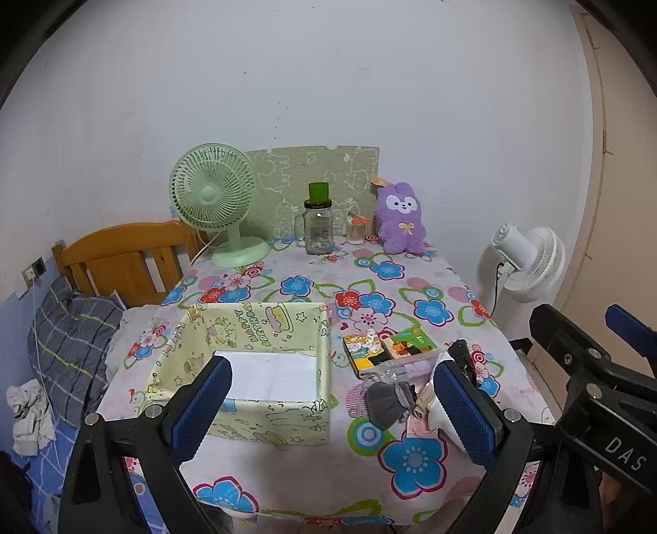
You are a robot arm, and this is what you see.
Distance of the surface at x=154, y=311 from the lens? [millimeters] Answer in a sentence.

The surface at x=154, y=311 has a depth from the camera of 592 millimeters.

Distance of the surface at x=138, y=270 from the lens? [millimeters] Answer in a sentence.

The surface at x=138, y=270 has a depth from the camera of 779 millimeters.

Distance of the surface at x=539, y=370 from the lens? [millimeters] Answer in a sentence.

The surface at x=539, y=370 has a depth from the camera of 1066 millimeters.

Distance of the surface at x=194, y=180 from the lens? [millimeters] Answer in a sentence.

The surface at x=194, y=180 has a depth from the camera of 463 millimeters.

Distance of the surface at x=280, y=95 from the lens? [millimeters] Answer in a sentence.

The surface at x=280, y=95 has a depth from the camera of 559 millimeters.

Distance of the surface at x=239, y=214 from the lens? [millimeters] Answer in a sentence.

The surface at x=239, y=214 has a depth from the camera of 551 millimeters.

